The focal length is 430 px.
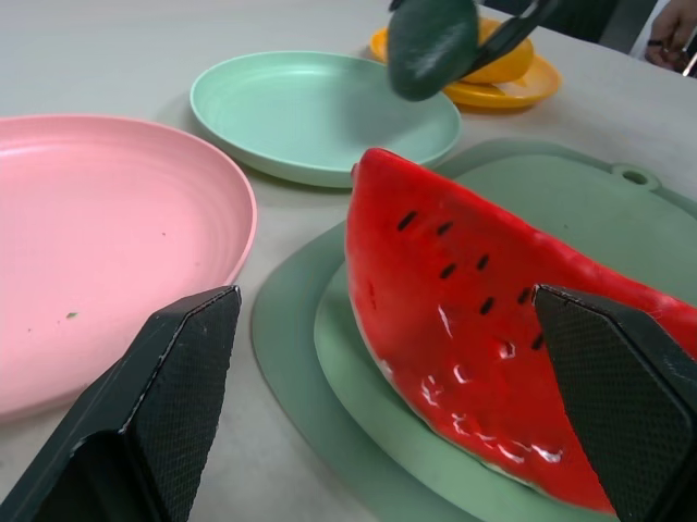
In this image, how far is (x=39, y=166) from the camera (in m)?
0.235

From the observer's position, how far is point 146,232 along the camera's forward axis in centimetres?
21.2

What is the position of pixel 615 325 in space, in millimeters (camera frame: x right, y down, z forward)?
(46, 11, 73)

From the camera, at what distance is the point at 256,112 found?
0.313 metres

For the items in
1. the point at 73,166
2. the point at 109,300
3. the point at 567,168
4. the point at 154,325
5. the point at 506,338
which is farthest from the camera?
the point at 567,168

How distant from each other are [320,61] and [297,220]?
20.5 cm

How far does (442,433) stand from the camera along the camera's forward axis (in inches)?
6.12

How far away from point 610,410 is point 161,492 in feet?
0.241

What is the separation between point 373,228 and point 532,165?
210 mm

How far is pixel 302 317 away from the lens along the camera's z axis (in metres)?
0.188

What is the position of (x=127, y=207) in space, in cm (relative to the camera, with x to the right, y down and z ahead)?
(-11.6, -3.0, 22.4)

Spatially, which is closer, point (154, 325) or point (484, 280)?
point (154, 325)

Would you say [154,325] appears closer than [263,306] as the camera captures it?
Yes

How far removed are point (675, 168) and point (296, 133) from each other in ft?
1.020

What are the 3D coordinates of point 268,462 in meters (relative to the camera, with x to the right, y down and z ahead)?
(-0.028, 0.068, 0.146)

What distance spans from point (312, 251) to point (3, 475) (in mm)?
143

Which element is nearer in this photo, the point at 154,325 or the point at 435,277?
the point at 154,325

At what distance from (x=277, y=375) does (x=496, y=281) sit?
0.297 ft

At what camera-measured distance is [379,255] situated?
0.156 metres

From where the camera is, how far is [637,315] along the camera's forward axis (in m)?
0.075

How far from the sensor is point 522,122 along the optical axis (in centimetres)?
37.7

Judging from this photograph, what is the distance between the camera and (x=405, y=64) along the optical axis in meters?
0.253

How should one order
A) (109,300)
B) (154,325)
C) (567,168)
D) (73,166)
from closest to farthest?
(154,325) < (109,300) < (73,166) < (567,168)
